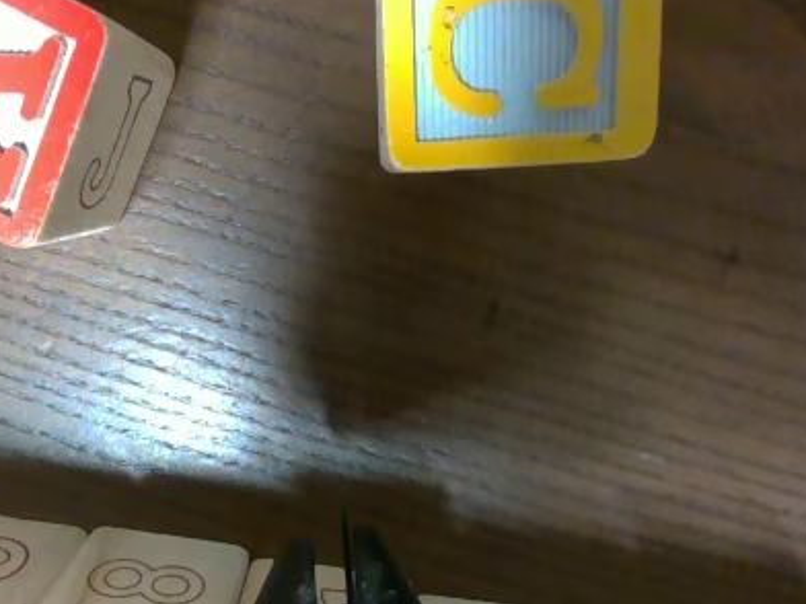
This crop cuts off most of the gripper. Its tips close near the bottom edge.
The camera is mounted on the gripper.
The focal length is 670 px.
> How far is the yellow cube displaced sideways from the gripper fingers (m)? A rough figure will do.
right by 0.02 m
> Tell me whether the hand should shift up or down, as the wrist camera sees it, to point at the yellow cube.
up
